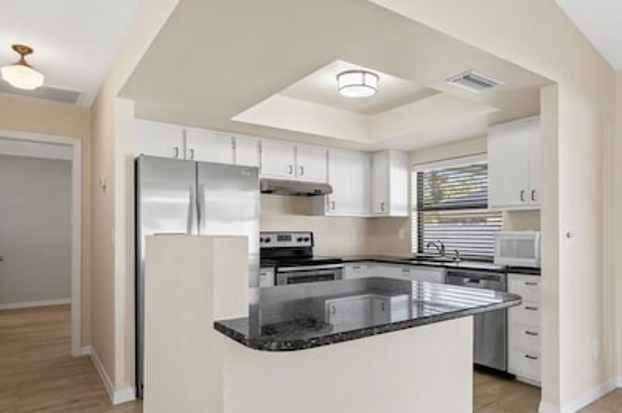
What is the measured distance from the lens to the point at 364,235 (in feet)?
18.3

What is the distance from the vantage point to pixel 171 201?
339 cm

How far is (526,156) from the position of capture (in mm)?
3547

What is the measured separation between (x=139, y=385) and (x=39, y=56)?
8.04ft

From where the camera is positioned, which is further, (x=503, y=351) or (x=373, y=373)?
(x=503, y=351)

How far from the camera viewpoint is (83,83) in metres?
3.86

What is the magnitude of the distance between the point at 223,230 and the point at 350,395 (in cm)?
217

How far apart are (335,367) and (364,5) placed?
4.91 ft

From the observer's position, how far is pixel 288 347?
3.98 ft

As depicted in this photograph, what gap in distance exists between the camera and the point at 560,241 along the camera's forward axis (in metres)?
2.67

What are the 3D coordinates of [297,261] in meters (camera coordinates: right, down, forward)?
(-0.11, 0.57, 4.43)

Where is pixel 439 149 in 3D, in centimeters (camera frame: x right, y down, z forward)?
(146, -63, 482)

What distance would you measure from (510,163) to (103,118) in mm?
3431

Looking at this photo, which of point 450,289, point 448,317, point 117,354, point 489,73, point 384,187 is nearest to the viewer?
point 448,317

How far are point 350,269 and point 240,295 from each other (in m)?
3.18

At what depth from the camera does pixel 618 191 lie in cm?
311

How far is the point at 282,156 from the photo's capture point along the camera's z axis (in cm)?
457

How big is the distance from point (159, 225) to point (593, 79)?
10.9 ft

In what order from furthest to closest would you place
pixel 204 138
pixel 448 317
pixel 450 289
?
pixel 204 138, pixel 450 289, pixel 448 317

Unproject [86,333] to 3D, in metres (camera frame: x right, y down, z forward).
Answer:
(-2.22, 1.29, 4.60)

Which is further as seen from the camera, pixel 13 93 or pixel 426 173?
pixel 426 173

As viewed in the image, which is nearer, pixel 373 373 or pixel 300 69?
pixel 373 373

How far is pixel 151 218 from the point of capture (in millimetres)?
3312
